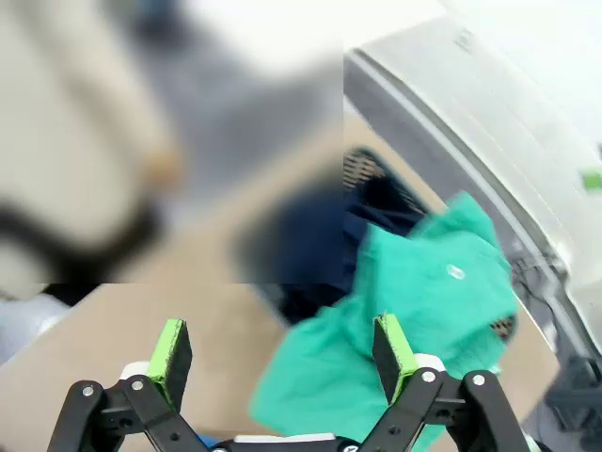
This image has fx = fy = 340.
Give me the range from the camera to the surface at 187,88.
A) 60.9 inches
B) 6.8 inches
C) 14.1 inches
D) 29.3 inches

A)

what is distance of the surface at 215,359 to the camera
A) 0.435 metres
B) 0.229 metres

A)

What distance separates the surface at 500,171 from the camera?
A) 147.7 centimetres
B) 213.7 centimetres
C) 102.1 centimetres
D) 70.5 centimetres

A)

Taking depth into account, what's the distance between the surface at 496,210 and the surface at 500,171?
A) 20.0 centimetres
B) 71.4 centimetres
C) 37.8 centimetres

A)

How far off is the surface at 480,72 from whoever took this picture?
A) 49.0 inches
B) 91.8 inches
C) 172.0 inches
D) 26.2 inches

A)

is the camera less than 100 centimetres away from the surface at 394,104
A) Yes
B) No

B)

